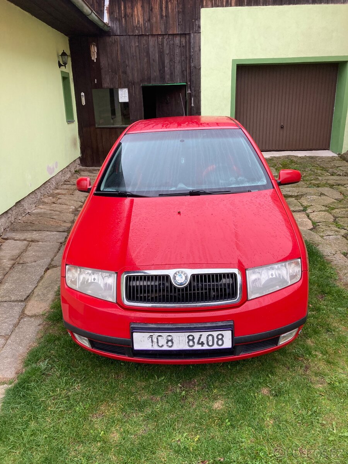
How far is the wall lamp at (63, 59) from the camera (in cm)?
795.7
